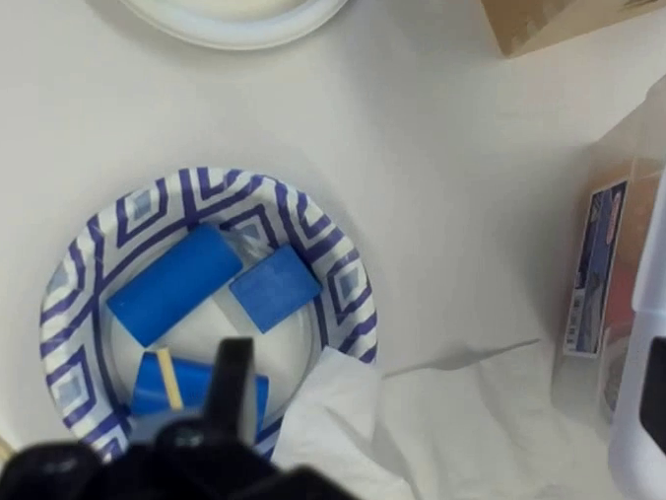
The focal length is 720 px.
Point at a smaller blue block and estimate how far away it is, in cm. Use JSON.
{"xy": [273, 288], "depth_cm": 35.2}
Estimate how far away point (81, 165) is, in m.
0.355
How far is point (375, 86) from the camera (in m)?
0.389
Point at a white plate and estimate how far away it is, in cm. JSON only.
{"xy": [233, 2], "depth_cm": 38.0}
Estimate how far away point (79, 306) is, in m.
0.328
